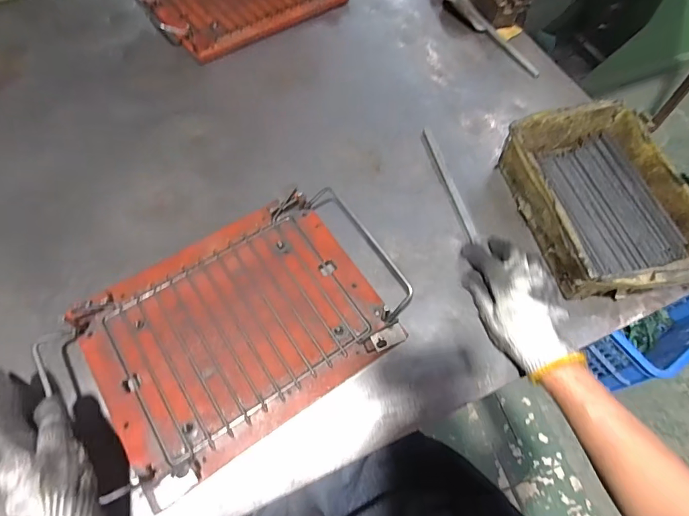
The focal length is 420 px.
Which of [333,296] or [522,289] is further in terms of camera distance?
[333,296]

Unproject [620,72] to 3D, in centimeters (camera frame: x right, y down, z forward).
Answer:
(111.1, -74.7, 164.4)

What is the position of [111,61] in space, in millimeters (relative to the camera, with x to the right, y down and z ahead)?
(-379, -321, 713)

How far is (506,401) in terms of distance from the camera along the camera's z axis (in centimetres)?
111.8

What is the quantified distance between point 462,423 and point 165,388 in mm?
859

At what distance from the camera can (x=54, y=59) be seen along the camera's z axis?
0.73 metres

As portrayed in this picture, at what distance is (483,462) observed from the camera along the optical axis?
1056 mm

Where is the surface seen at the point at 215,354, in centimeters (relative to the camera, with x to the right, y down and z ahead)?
(-14.1, 10.6, 47.2)

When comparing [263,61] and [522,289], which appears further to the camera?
[263,61]

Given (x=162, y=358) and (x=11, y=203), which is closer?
(x=162, y=358)

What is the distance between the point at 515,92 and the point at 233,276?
530 millimetres

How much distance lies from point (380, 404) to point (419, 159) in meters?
0.34

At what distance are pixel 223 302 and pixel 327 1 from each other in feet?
1.93

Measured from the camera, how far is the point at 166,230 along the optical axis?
55.1cm

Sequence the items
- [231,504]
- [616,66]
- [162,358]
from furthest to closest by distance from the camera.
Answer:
[616,66] > [162,358] > [231,504]

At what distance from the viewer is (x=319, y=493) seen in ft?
1.94

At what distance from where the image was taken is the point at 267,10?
2.461ft

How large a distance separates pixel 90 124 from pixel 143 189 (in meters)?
0.16

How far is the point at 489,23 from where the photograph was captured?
743mm

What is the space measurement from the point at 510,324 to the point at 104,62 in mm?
740

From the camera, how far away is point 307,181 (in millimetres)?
595

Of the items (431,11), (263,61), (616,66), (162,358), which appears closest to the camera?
(162,358)

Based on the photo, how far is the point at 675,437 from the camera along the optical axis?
1060 millimetres
